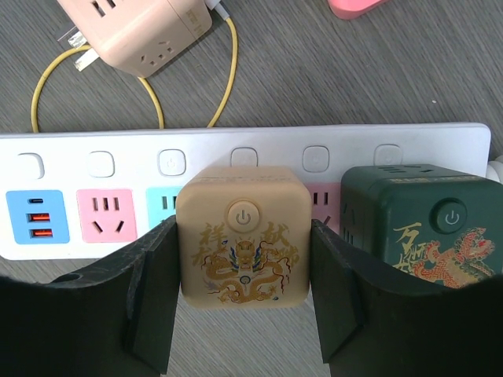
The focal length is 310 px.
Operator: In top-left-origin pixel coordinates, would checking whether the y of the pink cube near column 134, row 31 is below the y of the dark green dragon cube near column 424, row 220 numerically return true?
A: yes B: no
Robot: A
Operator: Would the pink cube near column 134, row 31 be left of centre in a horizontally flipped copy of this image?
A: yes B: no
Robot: B
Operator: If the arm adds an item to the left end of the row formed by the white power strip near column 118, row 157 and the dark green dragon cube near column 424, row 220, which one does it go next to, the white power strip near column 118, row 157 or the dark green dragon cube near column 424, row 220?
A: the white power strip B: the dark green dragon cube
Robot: A
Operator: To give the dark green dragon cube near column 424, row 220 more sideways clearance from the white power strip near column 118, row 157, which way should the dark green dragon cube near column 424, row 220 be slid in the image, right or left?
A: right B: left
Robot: A
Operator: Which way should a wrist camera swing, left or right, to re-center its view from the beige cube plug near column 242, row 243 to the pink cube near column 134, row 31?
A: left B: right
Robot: A
